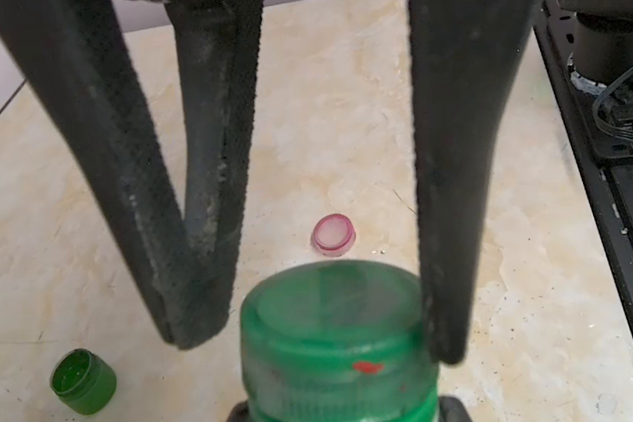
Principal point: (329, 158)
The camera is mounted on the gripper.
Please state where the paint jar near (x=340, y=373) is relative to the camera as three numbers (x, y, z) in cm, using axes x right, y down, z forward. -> (0.0, 3.1, 7.3)
